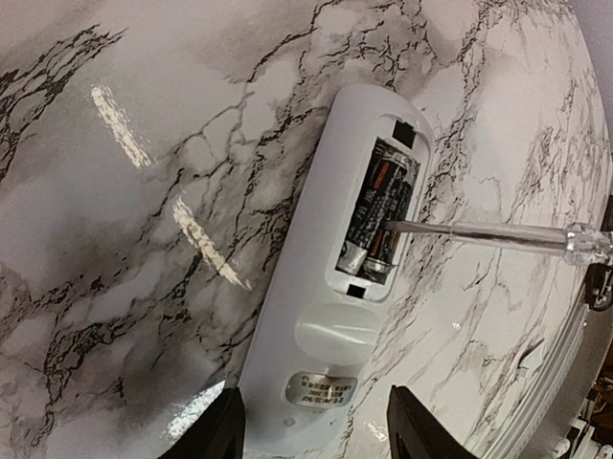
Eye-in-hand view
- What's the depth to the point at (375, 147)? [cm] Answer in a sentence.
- Looking through the camera, the point at (375, 147) is about 10.1 cm away.
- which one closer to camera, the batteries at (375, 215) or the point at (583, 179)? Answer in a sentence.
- Comparing the batteries at (375, 215) with the point at (583, 179), the nearer to the camera is the batteries at (375, 215).
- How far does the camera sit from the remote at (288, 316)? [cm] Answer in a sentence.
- The distance from the camera to the remote at (288, 316) is 9.5 cm.
